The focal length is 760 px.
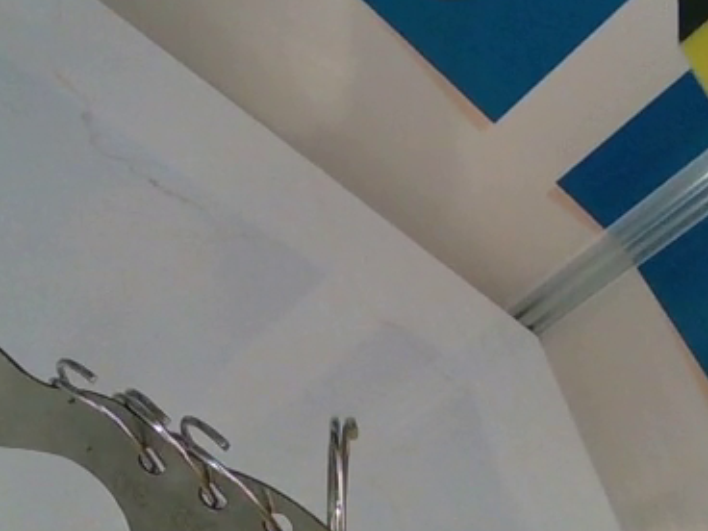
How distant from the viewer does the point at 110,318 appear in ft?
1.182

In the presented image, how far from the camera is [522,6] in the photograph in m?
0.711

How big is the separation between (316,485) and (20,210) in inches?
8.01

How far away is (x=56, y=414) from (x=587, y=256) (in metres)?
0.718

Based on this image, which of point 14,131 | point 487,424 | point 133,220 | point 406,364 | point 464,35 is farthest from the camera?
point 464,35

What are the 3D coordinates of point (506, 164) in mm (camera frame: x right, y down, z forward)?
(161, -105, 813)

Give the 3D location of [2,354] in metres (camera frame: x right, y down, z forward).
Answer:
(-0.142, 0.036, 0.298)

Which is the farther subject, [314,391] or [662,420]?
[662,420]

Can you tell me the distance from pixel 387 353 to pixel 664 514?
0.334 meters

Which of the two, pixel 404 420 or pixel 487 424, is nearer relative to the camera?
pixel 404 420

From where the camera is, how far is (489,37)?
2.380ft

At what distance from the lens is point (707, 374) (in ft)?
2.421

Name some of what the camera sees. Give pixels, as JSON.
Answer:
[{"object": "keyring", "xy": [341, 472]}]

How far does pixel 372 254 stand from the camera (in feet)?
2.183

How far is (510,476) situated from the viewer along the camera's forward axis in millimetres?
575

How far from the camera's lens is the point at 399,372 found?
55.3 cm

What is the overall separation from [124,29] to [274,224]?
0.197 m

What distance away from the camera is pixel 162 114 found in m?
0.547
